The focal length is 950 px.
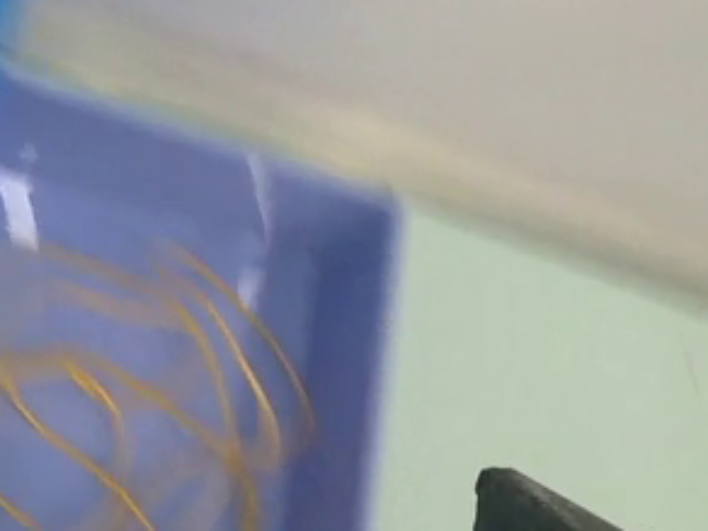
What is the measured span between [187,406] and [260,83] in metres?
0.160

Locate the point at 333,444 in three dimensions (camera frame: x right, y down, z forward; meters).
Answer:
(-0.008, 0.069, 0.362)

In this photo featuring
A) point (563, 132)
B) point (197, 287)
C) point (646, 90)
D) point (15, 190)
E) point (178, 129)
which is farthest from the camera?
point (563, 132)

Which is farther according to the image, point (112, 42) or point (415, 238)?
point (415, 238)

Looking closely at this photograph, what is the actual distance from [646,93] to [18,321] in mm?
277

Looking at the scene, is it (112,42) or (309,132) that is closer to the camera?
(112,42)

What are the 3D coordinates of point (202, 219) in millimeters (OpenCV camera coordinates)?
(-64, -19, 398)

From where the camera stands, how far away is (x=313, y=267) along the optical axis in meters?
0.423

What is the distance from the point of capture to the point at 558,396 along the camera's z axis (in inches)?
18.66

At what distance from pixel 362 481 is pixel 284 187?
116 mm

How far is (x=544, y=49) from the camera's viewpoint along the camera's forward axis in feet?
1.351

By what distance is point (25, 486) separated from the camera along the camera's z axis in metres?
0.337

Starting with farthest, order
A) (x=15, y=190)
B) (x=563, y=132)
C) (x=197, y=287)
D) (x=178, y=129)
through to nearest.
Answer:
(x=563, y=132) > (x=197, y=287) > (x=15, y=190) > (x=178, y=129)

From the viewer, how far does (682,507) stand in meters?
0.487

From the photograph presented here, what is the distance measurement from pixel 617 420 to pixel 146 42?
28.9cm

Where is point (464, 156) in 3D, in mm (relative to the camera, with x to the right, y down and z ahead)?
(52, -52, 490)

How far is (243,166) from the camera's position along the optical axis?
0.362 meters

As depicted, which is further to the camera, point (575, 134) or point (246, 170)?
point (575, 134)

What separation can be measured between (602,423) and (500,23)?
0.662 feet

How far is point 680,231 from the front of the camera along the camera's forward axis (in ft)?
1.737

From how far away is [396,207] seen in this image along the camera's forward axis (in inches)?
14.76

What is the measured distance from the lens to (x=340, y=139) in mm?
473

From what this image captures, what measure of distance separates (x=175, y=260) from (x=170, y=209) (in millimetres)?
22
